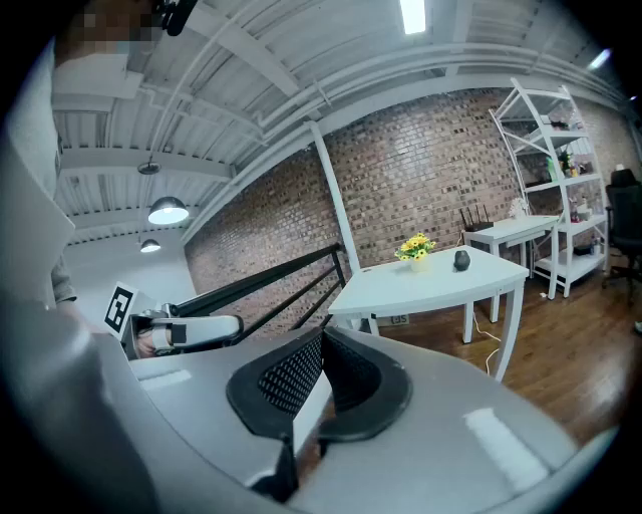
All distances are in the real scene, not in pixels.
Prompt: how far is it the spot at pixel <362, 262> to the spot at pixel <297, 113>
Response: approximately 1.90 m

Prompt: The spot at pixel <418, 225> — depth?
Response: approximately 1.42 m

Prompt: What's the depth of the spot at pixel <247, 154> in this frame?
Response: approximately 2.20 m

